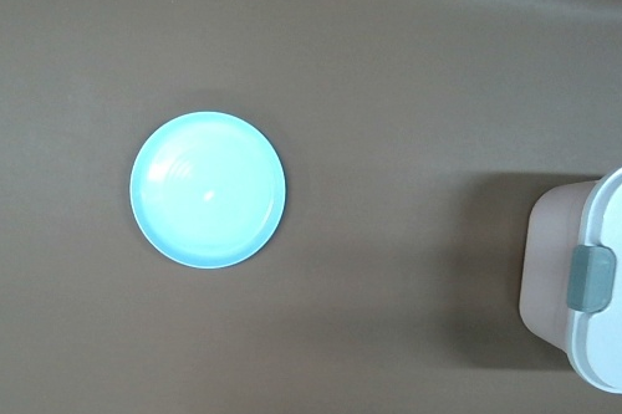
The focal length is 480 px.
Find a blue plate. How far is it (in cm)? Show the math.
Pixel: (208, 177)
Edge pixels: (208, 112), (208, 267)
Apparent size = 267 - 112 = 155 px
Real size ≈ 18.7 cm
Depth = focal length × real size / apparent size = 480 × 18.7 / 155 = 57.9 cm
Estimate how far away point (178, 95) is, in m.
0.582
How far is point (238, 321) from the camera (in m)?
0.623
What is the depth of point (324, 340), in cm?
63.1
